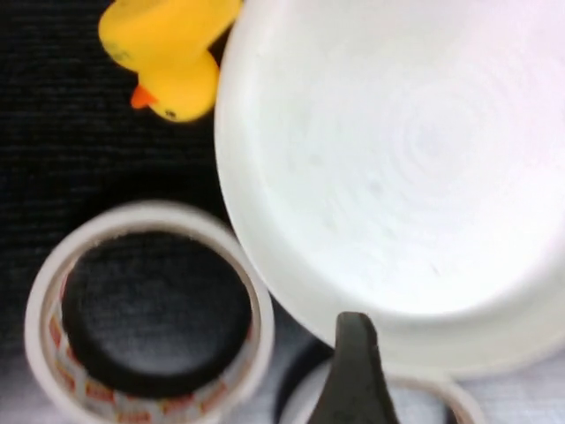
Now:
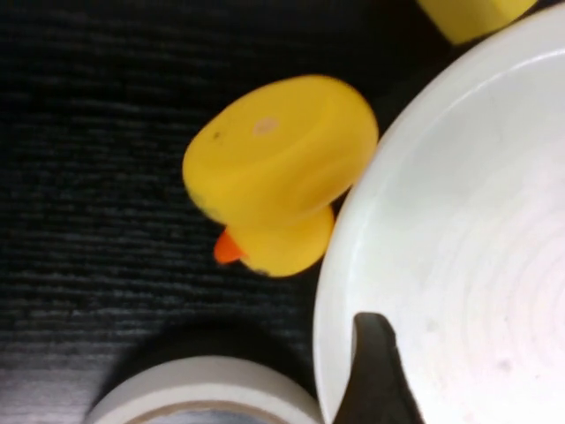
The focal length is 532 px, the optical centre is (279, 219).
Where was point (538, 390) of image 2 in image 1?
[404, 204]
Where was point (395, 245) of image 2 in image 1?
[275, 97]
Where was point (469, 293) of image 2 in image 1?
[339, 131]
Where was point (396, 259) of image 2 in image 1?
[278, 108]
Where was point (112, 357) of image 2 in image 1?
[64, 210]
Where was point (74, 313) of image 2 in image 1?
[29, 177]
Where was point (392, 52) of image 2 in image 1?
out of view
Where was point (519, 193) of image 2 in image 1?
[366, 46]
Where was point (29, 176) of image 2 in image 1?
out of view
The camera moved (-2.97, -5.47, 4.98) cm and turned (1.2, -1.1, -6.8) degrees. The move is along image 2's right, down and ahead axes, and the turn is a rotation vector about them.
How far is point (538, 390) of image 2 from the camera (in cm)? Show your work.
Match in image 1: (404, 204)
Lens distortion: small
Corrected for the turn = (404, 204) rotated by (-1.2, 1.1, 6.8) degrees = (415, 231)
Shift in y = 231 − 390 = -159 px
Pixels from centre = 231 − 219 = 12 px
Depth = (focal length × move down − pixels from centre × move ahead) ÷ shift = (532 × (-5.47) − 12 × 4.98) ÷ (-159) = (-2910.04 − 59.76) ÷ (-159) = -2969.8 ÷ (-159) = 18.7 cm
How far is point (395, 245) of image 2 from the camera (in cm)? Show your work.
Match in image 1: (275, 97)
Lens distortion: small
Corrected for the turn = (275, 97) rotated by (-1.2, 1.1, 6.8) degrees = (299, 110)
Shift in y = 110 − 245 = -135 px
Pixels from centre = 110 − 219 = -109 px
Depth = (focal length × move down − pixels from centre × move ahead) ÷ shift = (532 × (-5.47) − (-109) × 4.98) ÷ (-135) = (-2910.04 − (-542.82)) ÷ (-135) = -2367.22 ÷ (-135) = 17.5 cm
